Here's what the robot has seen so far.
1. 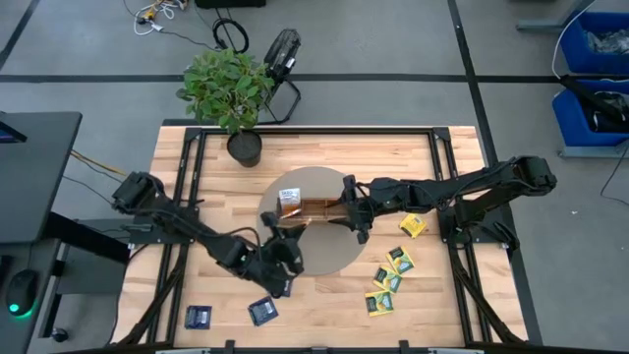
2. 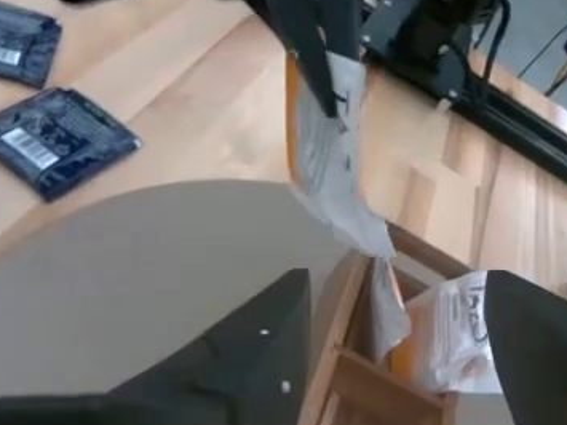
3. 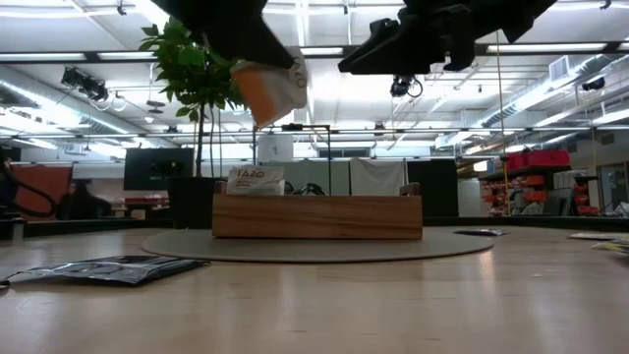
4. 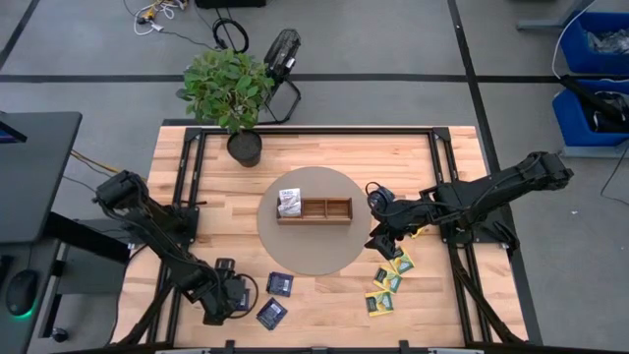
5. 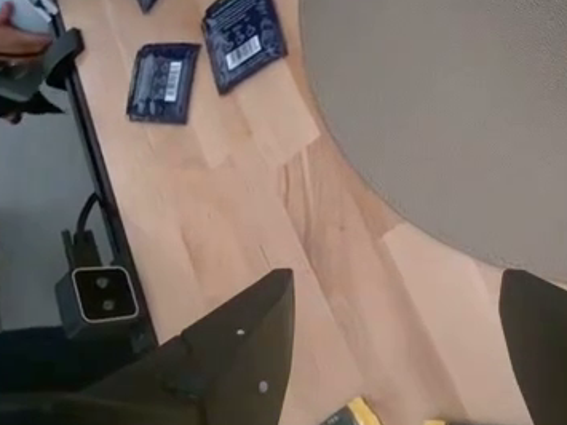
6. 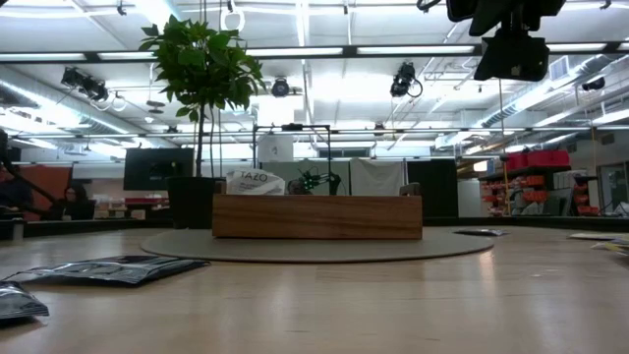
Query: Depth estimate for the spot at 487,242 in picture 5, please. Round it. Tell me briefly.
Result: It's about 26cm away.
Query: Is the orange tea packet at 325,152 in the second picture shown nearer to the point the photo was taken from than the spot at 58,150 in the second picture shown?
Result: yes
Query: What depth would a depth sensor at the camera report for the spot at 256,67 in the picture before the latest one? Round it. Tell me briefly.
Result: That's 37cm.
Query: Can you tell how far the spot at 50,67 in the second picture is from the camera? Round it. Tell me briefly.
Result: The camera is 37cm from the spot at 50,67 in the second picture.
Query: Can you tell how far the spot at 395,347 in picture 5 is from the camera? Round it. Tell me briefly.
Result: Somewhere near 29cm.
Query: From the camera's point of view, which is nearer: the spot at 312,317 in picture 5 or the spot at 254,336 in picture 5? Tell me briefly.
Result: That's the spot at 254,336 in picture 5.
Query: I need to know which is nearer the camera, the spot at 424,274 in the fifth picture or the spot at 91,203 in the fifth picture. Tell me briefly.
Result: Going with the spot at 424,274 in the fifth picture.
